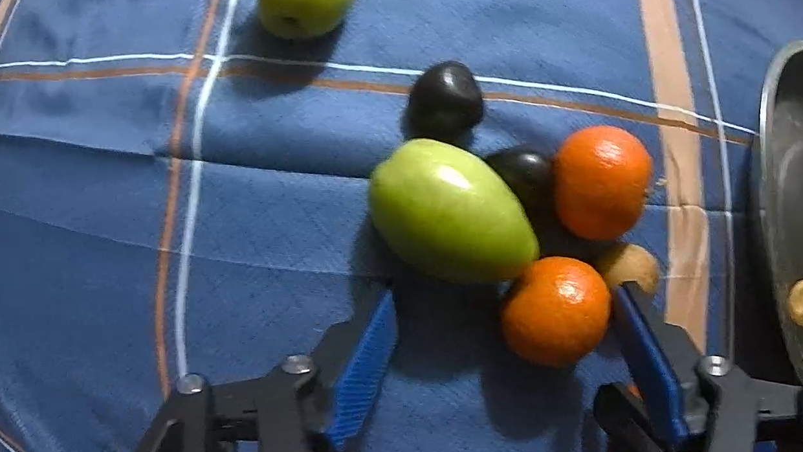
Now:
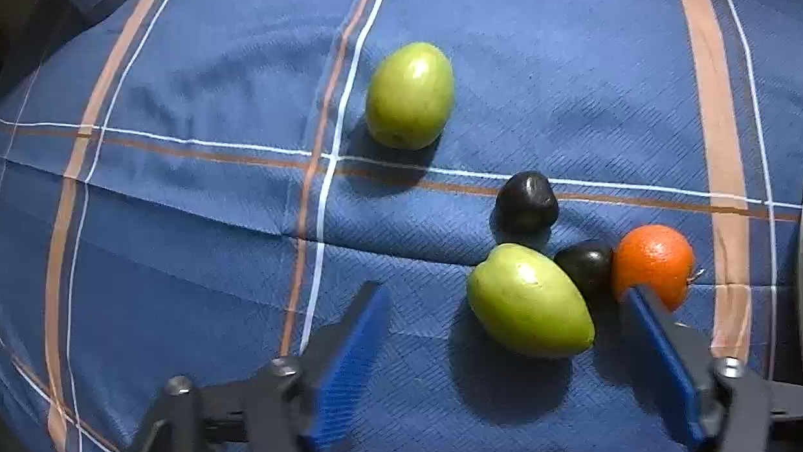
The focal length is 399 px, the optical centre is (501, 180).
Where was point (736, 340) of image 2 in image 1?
[694, 269]
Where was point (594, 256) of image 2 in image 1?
[532, 159]
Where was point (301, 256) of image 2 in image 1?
[175, 180]
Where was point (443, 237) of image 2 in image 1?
[343, 144]
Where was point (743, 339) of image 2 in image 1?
[701, 269]
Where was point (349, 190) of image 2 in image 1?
[233, 93]
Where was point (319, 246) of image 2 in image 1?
[196, 165]
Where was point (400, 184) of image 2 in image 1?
[292, 82]
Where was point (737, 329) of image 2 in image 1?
[695, 257]
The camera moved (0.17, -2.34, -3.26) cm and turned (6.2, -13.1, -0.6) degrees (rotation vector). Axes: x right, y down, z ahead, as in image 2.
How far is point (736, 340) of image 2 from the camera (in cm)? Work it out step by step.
Same point in image 1: (694, 269)
Lens distortion: too large to triangulate
Depth: about 16.6 cm
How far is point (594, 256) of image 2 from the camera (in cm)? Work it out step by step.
Same point in image 1: (532, 159)
Lens distortion: small
With the camera's turn undone = (532, 159) rotated by (-6.2, 13.1, 0.6) degrees = (627, 203)
Disparity in y = 203 - 256 = -53 px
Pixels from centre = 203 - 180 = 23 px
Depth = (focal length * move down - pixels from centre * move ahead) / disparity = (399 * (-2.34) - 23 * (-3.26)) / (-53) = (-933.66 - (-74.98)) / (-53) = -858.68 / (-53) = 16.2 cm
